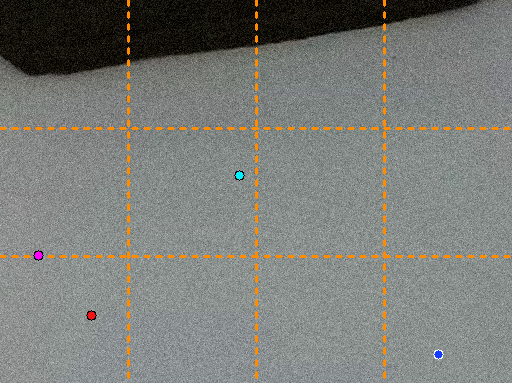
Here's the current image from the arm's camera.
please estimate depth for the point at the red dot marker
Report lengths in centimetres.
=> Somewhere near 45.7 cm.
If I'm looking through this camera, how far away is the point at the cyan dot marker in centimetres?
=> Roughly 50.9 cm from the viewpoint.
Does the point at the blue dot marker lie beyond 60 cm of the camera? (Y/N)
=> N
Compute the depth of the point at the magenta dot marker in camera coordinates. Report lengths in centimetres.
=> The camera is 47.4 cm from the point at the magenta dot marker.
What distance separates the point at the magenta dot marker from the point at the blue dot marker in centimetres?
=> Approximately 16.2 cm.
